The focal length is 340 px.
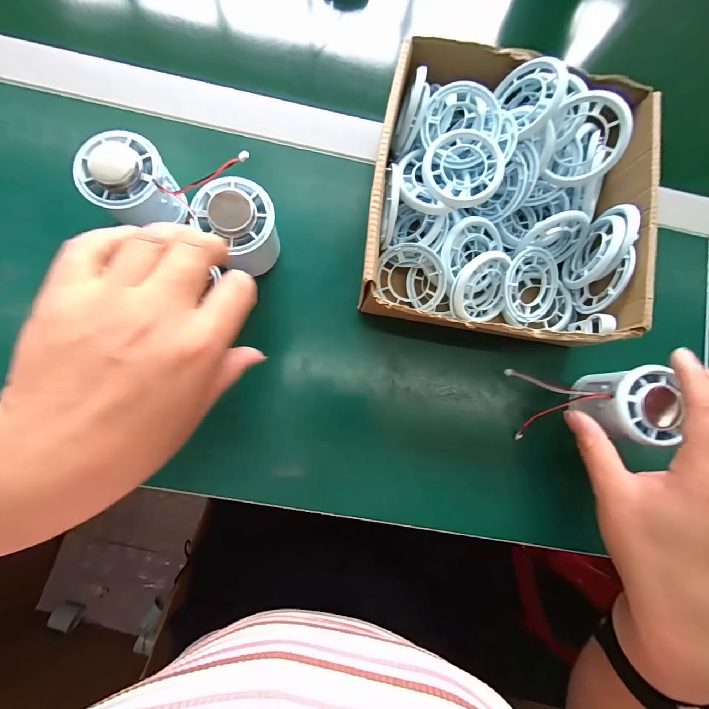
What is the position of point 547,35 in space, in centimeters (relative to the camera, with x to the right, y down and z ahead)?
(43.8, -72.5, 76.5)

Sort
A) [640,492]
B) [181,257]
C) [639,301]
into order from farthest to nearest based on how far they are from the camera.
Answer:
[639,301], [640,492], [181,257]

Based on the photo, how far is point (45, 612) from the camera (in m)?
0.79

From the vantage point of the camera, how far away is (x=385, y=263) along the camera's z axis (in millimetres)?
267

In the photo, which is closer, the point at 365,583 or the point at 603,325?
the point at 603,325

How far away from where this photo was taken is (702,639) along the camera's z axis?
18.7 centimetres

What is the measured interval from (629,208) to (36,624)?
4.250 ft

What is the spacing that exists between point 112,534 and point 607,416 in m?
1.09

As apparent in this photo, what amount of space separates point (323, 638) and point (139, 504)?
872mm

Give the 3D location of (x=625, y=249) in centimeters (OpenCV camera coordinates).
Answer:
(19.1, -7.4, 23.7)

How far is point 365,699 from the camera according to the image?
0.606 ft

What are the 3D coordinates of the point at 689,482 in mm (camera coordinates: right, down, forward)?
(193, 74, 194)

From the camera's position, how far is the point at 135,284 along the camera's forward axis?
15.1cm

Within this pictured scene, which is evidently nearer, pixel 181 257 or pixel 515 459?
pixel 181 257

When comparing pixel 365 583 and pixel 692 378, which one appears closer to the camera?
pixel 692 378

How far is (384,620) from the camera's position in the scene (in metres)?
0.47

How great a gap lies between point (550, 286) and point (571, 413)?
0.337 ft

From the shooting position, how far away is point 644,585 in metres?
0.20

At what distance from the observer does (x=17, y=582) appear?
0.62 metres

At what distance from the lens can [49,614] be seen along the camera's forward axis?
79.7 centimetres

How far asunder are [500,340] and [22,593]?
95.6 centimetres

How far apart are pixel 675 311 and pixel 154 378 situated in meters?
0.45

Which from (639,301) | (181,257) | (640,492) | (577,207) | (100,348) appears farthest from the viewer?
(577,207)
